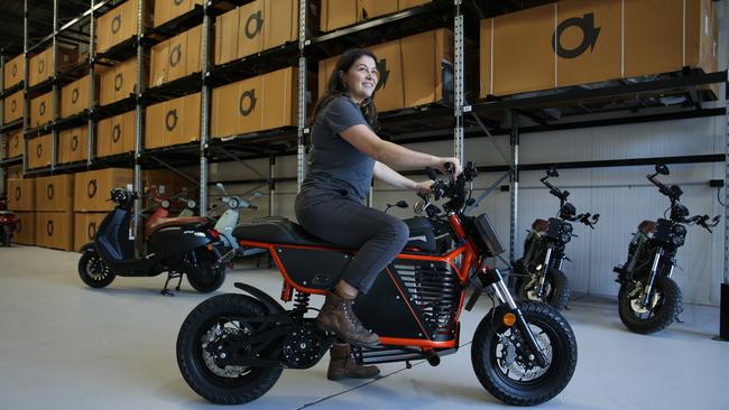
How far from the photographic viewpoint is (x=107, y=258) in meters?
4.37

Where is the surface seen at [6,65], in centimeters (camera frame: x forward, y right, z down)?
(1107, -788, -307)

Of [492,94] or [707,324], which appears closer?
[707,324]

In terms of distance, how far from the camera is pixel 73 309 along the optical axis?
3.55 metres

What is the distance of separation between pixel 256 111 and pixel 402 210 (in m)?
1.85

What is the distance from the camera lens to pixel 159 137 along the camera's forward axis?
6.49 metres

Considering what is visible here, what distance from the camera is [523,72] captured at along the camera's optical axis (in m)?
3.57

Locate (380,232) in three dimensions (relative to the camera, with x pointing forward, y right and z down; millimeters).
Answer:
(1709, 55, 93)

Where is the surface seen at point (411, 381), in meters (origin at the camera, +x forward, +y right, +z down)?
(2.12, 0.20, 0.75)

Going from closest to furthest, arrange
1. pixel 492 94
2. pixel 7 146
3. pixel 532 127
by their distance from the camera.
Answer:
pixel 492 94, pixel 532 127, pixel 7 146

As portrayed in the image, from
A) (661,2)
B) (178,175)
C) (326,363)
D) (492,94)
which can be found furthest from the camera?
(178,175)

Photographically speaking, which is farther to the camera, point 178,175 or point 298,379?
point 178,175

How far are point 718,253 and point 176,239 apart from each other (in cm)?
410

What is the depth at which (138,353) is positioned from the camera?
98.0 inches

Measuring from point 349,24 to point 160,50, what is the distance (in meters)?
3.26

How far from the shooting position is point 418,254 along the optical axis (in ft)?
6.10

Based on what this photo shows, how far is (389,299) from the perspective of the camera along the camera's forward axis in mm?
1843

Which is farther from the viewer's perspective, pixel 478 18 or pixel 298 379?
pixel 478 18

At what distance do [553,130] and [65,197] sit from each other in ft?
24.2

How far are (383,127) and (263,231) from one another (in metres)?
3.07

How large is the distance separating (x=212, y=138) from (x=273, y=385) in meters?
4.32

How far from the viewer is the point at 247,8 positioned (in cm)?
541

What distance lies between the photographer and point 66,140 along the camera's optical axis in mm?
8609
